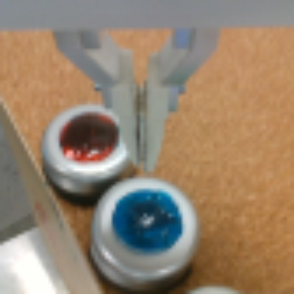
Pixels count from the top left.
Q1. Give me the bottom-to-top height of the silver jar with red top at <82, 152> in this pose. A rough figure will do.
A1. 44 mm

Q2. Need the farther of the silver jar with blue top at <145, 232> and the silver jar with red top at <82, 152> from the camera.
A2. the silver jar with red top

